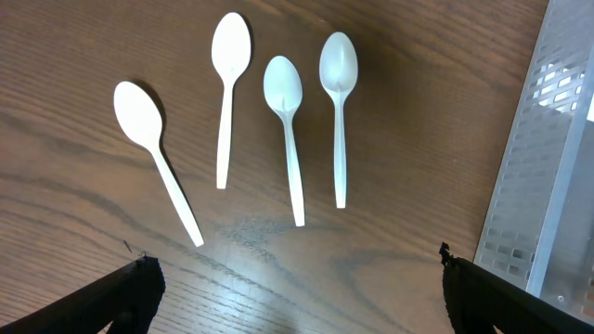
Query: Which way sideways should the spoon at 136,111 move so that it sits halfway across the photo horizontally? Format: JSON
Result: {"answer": "right"}
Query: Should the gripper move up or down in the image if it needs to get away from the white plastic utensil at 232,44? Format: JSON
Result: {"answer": "down"}
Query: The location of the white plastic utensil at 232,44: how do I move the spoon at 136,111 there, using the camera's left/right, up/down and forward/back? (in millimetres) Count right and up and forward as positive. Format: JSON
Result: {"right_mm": 88, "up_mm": 66, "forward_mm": 9}
